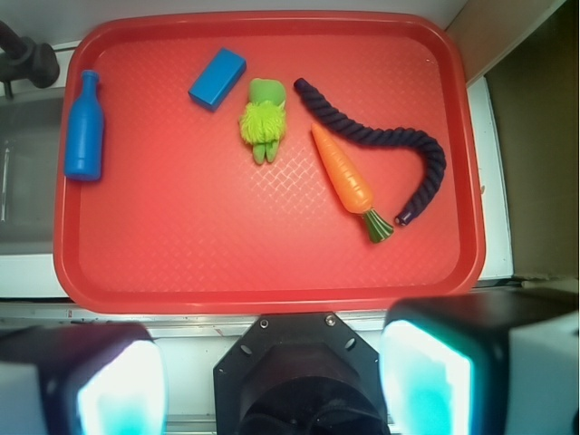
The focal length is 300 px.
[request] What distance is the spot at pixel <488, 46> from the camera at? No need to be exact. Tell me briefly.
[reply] Roughly 260 millimeters.
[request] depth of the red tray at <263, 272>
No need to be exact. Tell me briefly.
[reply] Looks like 293 millimeters.
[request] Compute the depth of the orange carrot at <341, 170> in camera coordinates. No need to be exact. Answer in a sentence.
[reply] The depth is 278 millimeters.
